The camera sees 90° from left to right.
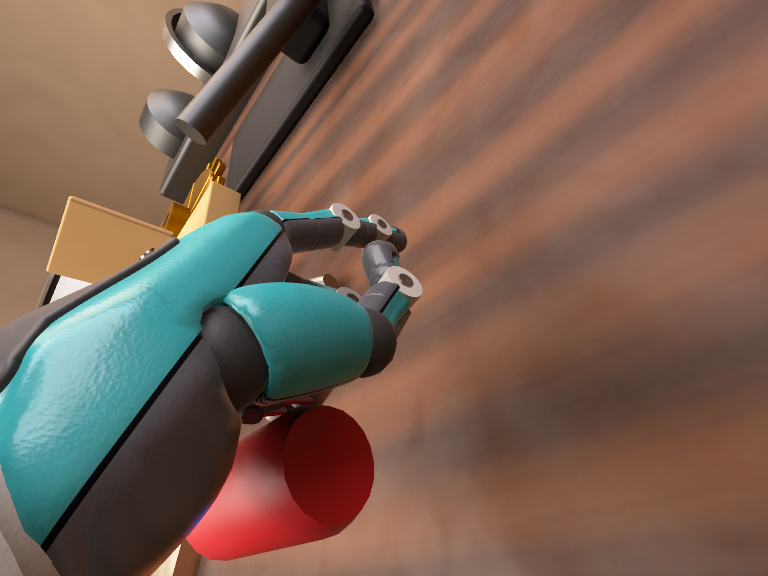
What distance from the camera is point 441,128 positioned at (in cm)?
19.4

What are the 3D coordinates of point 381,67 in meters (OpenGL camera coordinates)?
(-0.002, 0.154, -0.269)

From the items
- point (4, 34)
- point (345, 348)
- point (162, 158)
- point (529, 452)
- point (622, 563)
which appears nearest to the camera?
point (345, 348)

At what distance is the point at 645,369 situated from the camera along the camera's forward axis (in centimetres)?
9.7

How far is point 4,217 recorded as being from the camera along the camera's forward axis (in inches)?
97.96

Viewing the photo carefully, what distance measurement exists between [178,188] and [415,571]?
2.464ft

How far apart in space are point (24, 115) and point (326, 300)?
290.8 cm

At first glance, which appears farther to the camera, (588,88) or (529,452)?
(588,88)

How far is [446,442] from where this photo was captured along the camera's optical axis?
134 millimetres

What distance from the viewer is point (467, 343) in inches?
5.54

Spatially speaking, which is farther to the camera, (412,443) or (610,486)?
(412,443)

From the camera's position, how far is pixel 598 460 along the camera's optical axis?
98 millimetres

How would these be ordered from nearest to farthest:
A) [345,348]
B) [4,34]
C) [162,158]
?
[345,348] < [4,34] < [162,158]

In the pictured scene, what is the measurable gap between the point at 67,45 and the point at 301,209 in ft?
7.740

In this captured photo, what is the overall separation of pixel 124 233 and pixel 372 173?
8.33 inches

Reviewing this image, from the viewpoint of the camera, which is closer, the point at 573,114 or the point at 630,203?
the point at 630,203

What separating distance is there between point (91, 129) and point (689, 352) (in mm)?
2837

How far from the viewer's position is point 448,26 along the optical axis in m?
0.219

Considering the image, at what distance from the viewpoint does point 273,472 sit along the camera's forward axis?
7.6cm

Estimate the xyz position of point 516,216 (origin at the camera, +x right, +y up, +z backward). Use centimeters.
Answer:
(4.9, 2.6, -14.2)

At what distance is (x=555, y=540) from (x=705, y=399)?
51mm

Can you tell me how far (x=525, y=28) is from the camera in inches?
6.67

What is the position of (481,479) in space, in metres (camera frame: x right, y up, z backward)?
(0.031, -0.060, -0.121)
